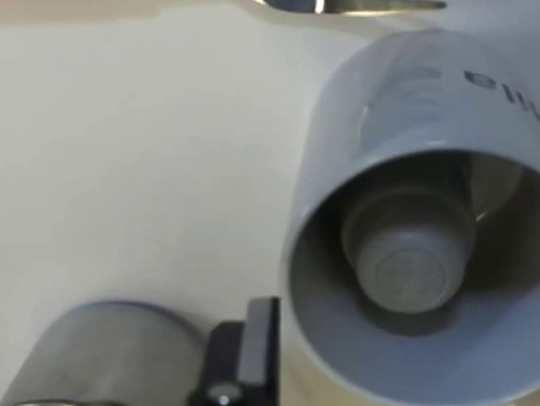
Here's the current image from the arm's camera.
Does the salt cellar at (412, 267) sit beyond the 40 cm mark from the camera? no
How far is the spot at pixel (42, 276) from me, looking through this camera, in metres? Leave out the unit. 0.325
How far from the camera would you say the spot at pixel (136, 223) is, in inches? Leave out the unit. 12.1
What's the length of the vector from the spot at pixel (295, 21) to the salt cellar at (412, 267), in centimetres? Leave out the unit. 9.9
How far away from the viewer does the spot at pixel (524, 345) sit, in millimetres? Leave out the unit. 213
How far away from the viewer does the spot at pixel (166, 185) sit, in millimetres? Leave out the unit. 299
